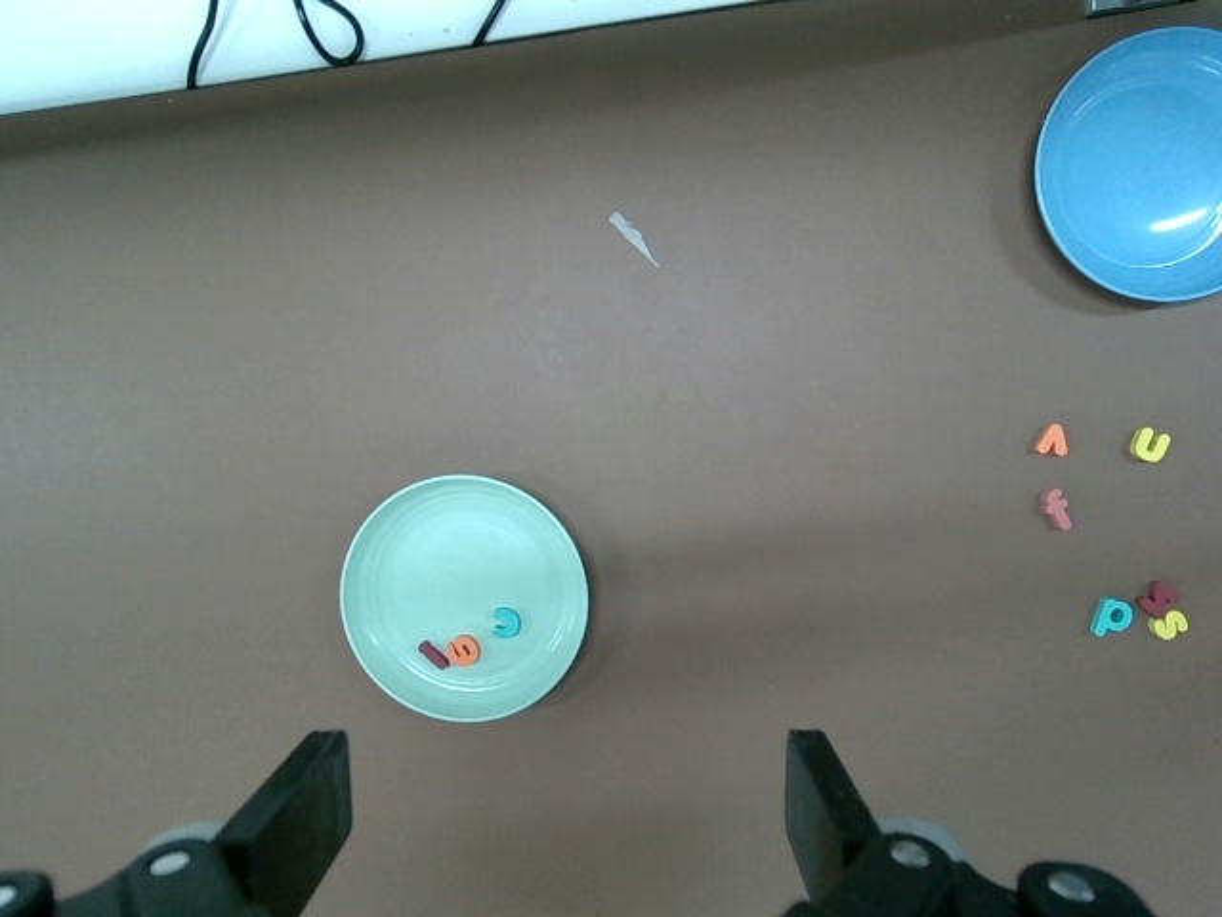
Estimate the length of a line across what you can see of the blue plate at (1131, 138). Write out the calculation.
Physical size ~ 18.4 cm
Opposite edges: (1128, 39), (1128, 295)
Size in the image = 295 - 39 = 256 px
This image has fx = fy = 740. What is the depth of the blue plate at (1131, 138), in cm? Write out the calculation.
Depth = focal length * physical size / size in the image = 740 * 18.4 / 256 = 53.2 cm
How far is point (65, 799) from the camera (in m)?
0.635
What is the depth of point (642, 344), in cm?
58.6
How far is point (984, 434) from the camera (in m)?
0.578
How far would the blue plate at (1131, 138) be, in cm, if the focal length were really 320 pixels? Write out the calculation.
Depth = focal length * physical size / size in the image = 320 * 18.4 / 256 = 23.0 cm
